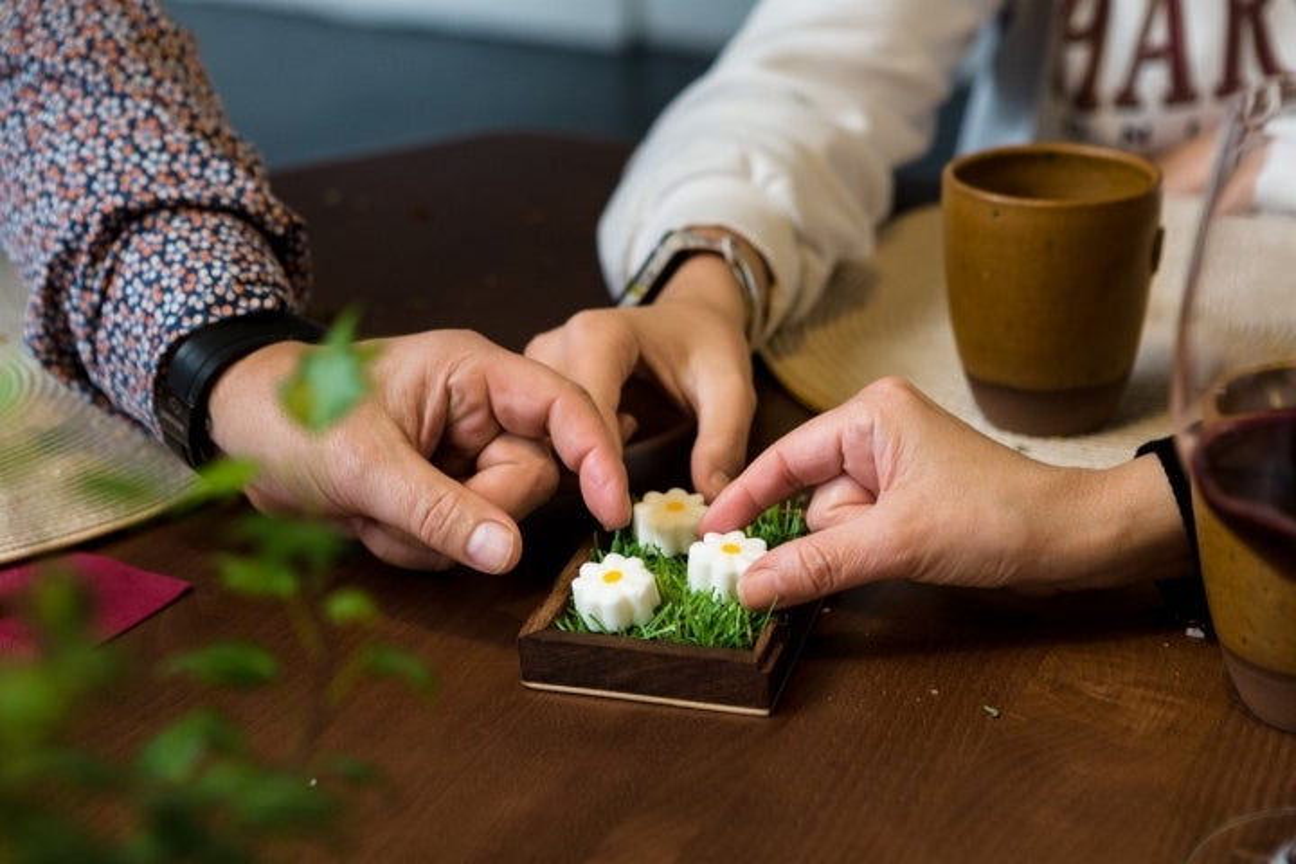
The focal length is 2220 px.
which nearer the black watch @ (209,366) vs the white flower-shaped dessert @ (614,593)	The white flower-shaped dessert
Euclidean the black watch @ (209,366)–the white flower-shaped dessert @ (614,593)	0.218m
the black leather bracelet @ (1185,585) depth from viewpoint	0.798m
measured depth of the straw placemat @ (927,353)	0.999m
